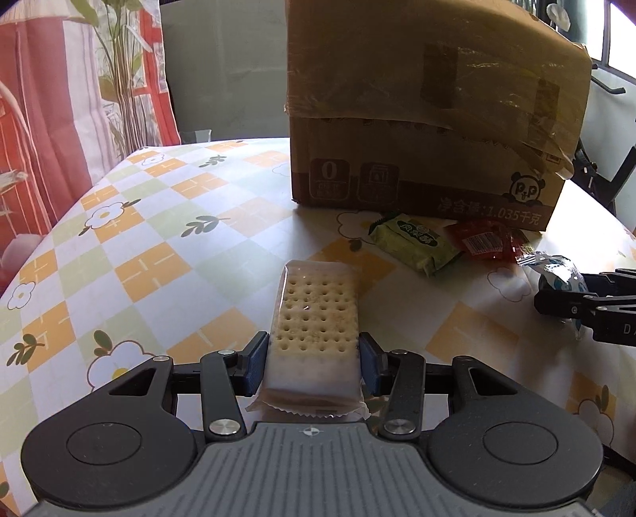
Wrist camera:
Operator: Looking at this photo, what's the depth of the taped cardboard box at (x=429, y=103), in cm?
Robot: 20.0 cm
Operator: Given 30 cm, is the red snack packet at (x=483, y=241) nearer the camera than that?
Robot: Yes
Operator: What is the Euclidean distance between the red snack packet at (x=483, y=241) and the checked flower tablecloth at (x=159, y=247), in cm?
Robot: 28.6 cm
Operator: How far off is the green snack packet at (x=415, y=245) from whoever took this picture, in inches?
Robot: 8.6 in
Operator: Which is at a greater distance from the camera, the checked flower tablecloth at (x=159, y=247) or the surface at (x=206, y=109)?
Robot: The surface at (x=206, y=109)
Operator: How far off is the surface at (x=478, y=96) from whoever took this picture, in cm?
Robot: 18.6 cm
